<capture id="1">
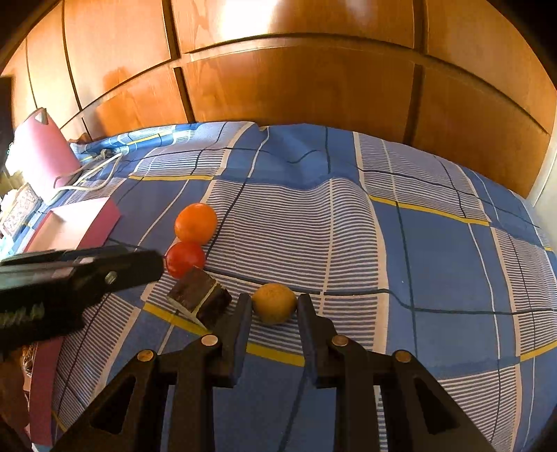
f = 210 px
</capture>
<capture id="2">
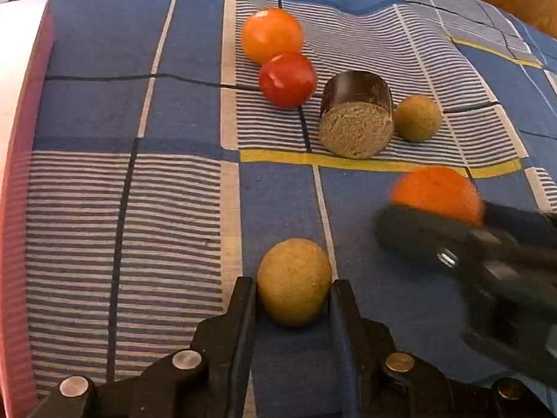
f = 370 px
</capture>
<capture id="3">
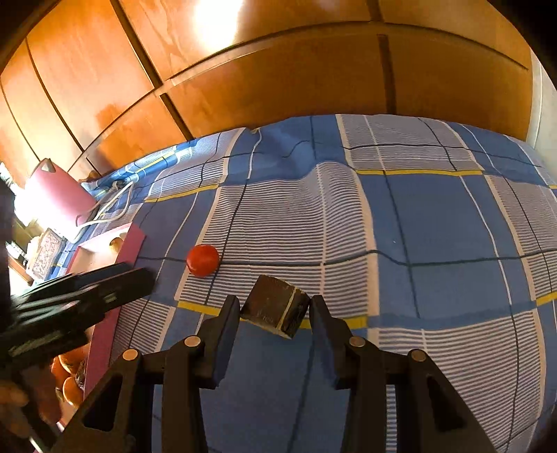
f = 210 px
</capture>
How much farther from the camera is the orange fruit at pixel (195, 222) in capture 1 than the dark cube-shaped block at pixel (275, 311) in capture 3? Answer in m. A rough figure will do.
0.05 m
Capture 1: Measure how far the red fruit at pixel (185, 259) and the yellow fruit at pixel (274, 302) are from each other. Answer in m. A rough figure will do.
~0.07 m
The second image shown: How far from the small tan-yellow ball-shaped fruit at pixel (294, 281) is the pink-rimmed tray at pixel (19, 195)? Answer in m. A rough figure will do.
~0.10 m
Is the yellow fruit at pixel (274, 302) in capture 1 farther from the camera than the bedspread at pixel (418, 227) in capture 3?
no
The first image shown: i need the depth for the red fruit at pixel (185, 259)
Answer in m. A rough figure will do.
~0.14 m
